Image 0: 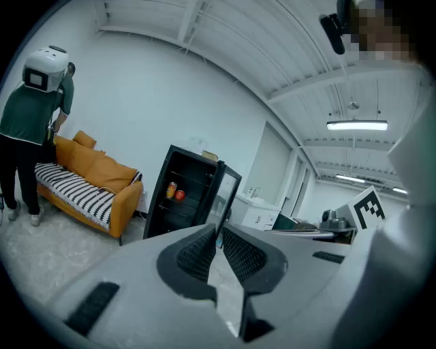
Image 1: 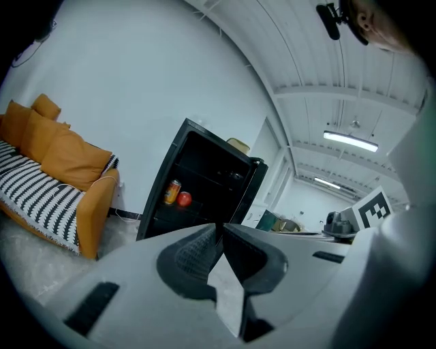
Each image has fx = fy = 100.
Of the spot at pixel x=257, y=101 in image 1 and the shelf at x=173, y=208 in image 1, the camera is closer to the shelf at x=173, y=208 in image 1.
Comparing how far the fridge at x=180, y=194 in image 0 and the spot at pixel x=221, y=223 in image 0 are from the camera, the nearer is the fridge at x=180, y=194 in image 0.
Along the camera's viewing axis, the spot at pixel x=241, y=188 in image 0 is 6.2 feet out.
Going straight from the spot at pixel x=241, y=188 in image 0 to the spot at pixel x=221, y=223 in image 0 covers 3.6 feet.
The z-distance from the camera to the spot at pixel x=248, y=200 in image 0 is 4.8 feet.
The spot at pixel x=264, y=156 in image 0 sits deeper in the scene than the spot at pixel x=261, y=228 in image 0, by 1.9 feet.
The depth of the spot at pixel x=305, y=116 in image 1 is 5.5 feet.
